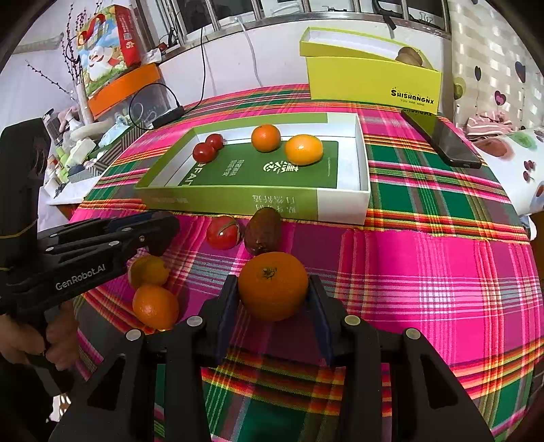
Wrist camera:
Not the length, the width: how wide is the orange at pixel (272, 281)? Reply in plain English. 3.7 cm, roughly.
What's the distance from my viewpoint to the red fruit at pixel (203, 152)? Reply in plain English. Approximately 25.2 cm.
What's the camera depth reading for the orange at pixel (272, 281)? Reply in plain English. The orange at pixel (272, 281) sits about 10.2 cm away.
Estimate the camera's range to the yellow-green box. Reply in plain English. Looks like 27.9 cm.
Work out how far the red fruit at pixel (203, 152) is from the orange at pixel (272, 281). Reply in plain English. Roughly 21.5 cm.
